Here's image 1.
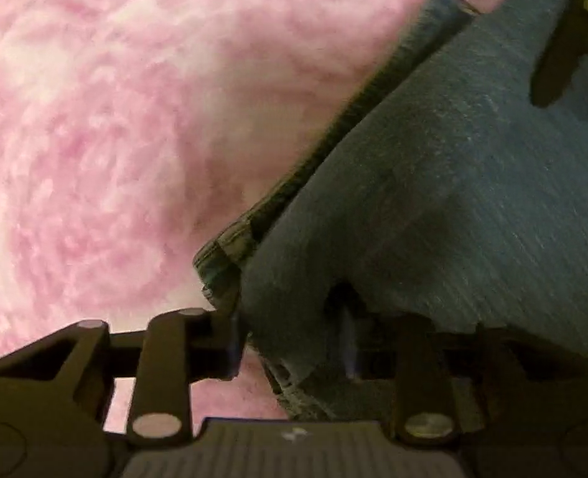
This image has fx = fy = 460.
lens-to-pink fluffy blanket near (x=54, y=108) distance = 0.228 meters
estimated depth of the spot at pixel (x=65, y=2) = 0.229 meters
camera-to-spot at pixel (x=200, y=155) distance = 0.233 meters
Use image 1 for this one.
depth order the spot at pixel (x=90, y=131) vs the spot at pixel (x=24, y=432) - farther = The spot at pixel (x=90, y=131)
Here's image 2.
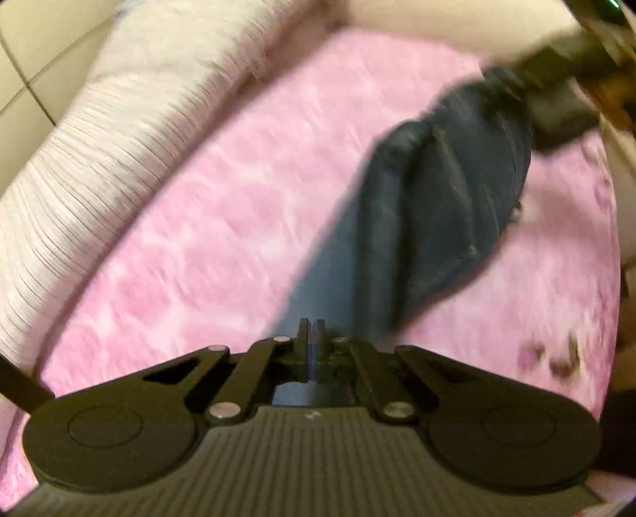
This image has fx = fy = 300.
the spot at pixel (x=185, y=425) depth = 0.055 meters
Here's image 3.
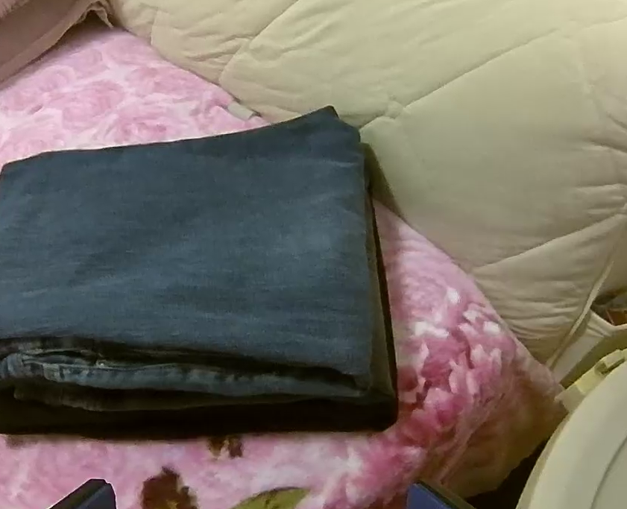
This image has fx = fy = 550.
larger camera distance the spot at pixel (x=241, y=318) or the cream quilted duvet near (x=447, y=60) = The cream quilted duvet near (x=447, y=60)
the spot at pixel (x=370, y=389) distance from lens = 0.369 meters
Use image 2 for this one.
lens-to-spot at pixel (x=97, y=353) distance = 0.364 meters
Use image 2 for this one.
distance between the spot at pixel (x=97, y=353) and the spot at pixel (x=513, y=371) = 0.596 meters
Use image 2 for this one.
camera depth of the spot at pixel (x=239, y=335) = 0.355 meters
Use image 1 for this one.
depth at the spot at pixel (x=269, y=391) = 0.236 meters
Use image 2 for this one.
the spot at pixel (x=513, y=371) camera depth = 0.278 meters
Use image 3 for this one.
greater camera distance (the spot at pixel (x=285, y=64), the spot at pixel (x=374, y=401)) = The spot at pixel (x=285, y=64)
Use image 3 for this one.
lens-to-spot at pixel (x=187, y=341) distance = 0.346 meters
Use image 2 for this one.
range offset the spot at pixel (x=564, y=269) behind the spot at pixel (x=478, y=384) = 0.247 meters
